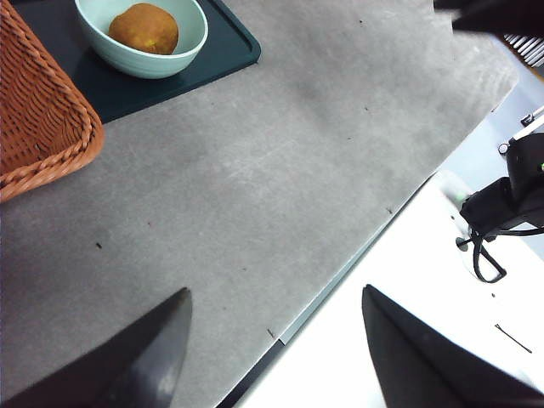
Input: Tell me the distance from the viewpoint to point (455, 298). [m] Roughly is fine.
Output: Roughly 0.44 m.
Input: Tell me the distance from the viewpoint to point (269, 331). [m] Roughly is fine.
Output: Roughly 0.33 m.
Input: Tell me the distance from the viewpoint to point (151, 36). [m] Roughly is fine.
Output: Roughly 0.37 m.
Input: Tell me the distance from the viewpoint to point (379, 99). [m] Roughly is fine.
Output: Roughly 0.57 m.
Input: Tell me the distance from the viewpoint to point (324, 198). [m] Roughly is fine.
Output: Roughly 0.43 m.
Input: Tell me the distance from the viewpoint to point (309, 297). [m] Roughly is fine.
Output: Roughly 0.37 m.
